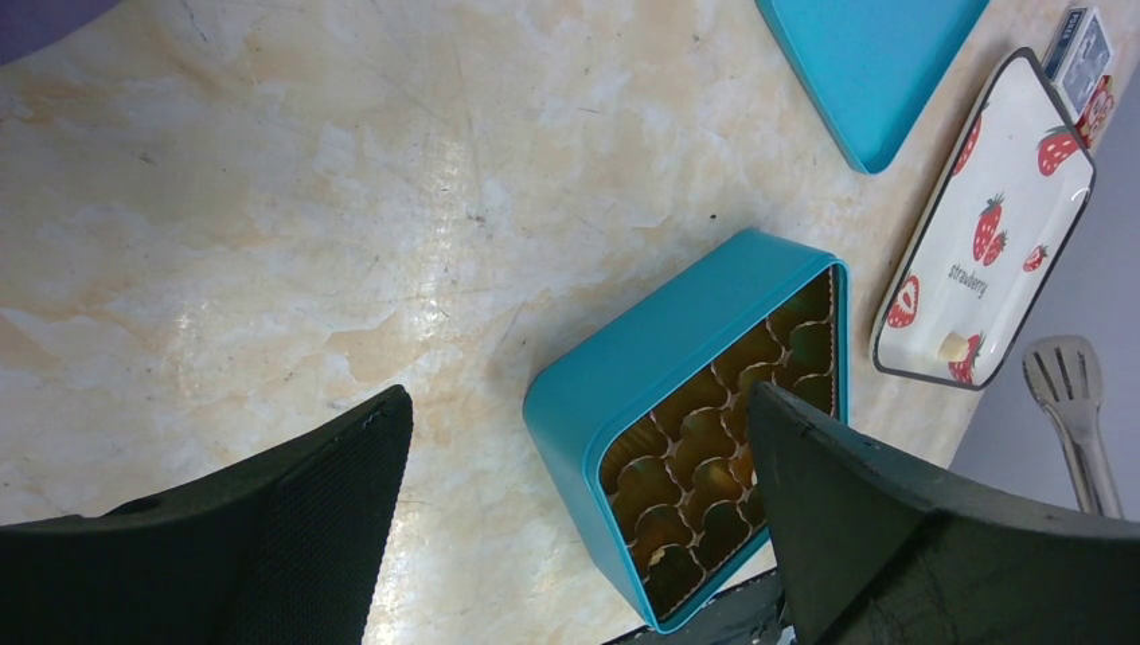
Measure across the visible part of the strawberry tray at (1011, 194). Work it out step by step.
Real size: about 27.4 cm
Edge pixels: (923, 379), (1057, 97)
Size in the image = sqrt((1057 - 923)^2 + (379 - 97)^2) = 312 px
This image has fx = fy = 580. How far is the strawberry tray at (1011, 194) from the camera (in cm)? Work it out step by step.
Distance = focal length * real size / size in the image = 580 * 27.4 / 312 = 50.9 cm
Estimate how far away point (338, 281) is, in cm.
21.8
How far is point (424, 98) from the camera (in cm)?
21.1
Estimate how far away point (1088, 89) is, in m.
0.52
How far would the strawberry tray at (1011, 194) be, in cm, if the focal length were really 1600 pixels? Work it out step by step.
Distance = focal length * real size / size in the image = 1600 * 27.4 / 312 = 140.5 cm
